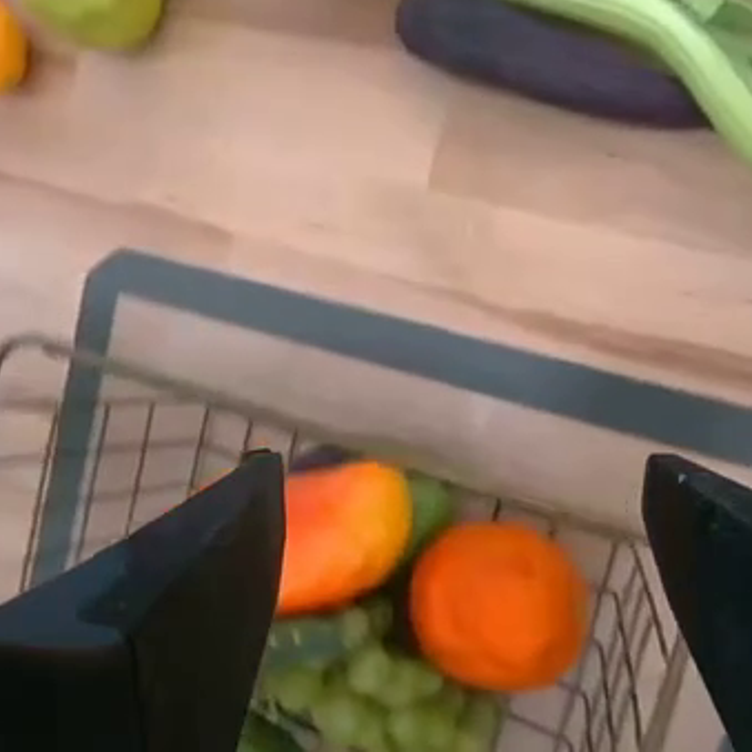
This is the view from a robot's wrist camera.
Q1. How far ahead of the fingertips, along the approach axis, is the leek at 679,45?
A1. Depth-wise, along the approach, the leek at 679,45 lies in front of the fingers by 8.6 inches.

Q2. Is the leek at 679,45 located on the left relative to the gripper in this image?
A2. no

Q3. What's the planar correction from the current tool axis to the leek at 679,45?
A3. To line the gripper up with the leek at 679,45 in its own frame, it should move 3.8 inches to the right and 2.9 inches up.

